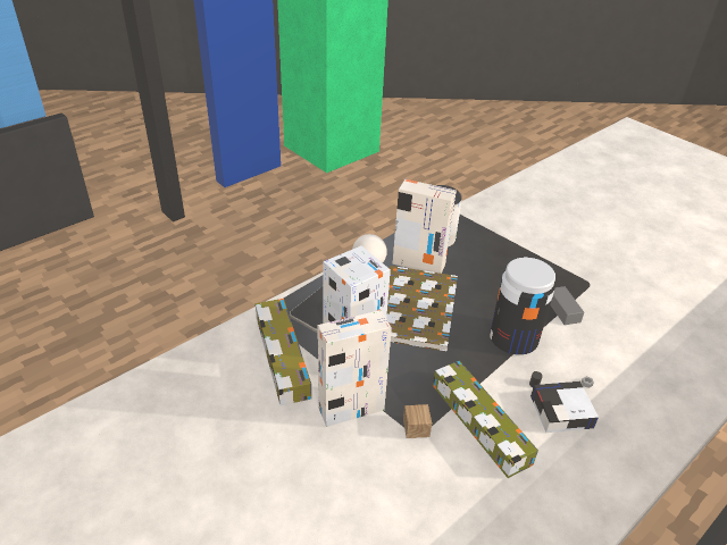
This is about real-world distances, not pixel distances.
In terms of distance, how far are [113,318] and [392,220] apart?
122.8cm

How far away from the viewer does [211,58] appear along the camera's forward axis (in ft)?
8.679

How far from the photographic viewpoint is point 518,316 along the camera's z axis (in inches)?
40.59

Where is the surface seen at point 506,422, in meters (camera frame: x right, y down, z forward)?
(0.205, 0.217, 0.933)

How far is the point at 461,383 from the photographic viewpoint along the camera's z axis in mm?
988

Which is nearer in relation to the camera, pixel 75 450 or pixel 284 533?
pixel 284 533

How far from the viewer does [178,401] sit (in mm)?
989

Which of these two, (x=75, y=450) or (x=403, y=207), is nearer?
(x=75, y=450)

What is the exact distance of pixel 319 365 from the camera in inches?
36.05

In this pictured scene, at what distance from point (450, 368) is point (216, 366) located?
1.230ft

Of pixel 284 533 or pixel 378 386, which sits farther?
pixel 378 386

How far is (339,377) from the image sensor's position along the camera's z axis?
902 millimetres

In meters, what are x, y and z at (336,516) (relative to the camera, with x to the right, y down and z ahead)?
(-0.035, 0.320, 0.852)

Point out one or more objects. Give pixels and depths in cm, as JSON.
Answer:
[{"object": "jar", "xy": [523, 305], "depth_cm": 101.6}, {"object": "box", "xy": [352, 367], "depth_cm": 89.9}]

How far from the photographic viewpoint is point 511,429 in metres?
0.924

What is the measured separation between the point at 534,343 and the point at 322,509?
448 mm

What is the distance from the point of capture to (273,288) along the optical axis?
8.158ft

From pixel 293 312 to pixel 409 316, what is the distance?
0.203m
